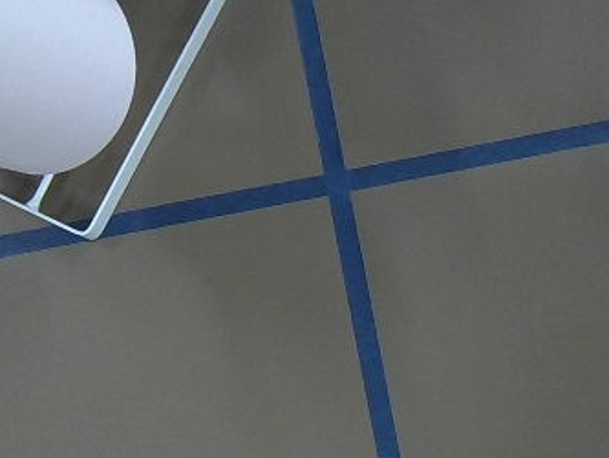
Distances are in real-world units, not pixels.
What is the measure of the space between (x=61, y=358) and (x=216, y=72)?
146mm

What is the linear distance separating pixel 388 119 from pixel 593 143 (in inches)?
3.66

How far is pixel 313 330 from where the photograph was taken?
37.6 centimetres

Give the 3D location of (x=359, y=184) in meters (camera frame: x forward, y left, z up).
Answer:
(0.385, -0.025, 0.020)

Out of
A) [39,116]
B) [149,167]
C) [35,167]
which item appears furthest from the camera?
[149,167]

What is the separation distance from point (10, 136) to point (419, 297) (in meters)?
0.186

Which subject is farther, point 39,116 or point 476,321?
point 476,321

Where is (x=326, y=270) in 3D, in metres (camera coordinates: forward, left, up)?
(0.380, -0.010, -0.018)

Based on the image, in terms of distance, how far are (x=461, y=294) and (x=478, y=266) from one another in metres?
0.014

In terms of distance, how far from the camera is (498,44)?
390mm

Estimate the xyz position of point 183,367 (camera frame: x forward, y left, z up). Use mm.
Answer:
(378, 53, -61)

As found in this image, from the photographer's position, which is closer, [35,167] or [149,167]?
[35,167]

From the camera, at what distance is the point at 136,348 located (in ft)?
1.247

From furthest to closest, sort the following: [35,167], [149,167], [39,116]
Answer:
[149,167] > [35,167] > [39,116]

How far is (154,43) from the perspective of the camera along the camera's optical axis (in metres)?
0.399

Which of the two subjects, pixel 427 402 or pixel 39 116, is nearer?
pixel 39 116

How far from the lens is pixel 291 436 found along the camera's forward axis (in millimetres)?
370

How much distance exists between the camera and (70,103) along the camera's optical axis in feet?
0.916

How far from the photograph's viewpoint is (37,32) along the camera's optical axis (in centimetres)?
26.0

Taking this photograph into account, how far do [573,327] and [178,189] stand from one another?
18.7 cm

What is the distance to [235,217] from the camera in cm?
38.6

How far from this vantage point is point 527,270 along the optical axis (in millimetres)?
374

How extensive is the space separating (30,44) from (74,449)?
0.630ft
